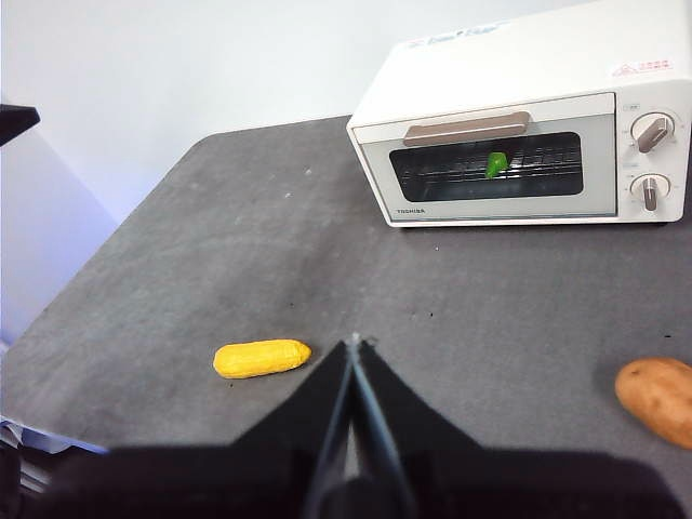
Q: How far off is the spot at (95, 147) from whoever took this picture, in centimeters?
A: Around 141 centimeters.
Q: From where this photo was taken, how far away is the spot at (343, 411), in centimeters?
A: Around 11 centimeters.
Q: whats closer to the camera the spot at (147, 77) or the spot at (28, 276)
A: The spot at (147, 77).
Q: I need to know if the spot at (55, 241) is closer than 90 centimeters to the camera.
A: No.
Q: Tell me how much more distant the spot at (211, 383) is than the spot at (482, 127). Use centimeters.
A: Around 13 centimeters.
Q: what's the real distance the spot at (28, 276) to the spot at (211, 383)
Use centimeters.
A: Around 113 centimeters.
